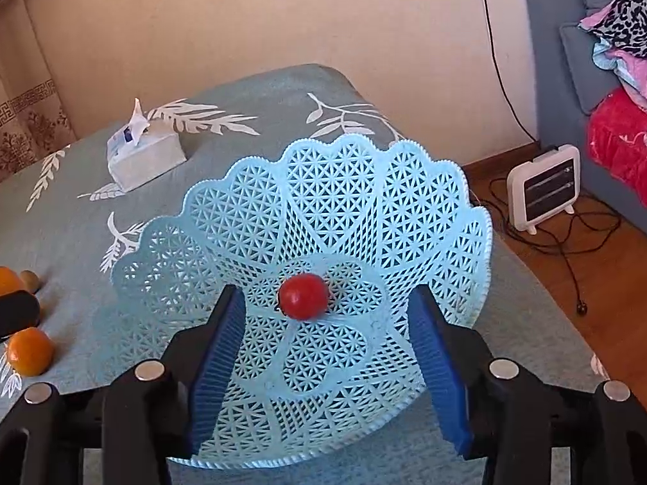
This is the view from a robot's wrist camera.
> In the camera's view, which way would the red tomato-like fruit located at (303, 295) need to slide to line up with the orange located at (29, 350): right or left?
left
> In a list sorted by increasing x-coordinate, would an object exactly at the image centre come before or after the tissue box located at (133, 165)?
after
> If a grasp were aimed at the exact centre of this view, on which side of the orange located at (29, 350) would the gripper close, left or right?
right
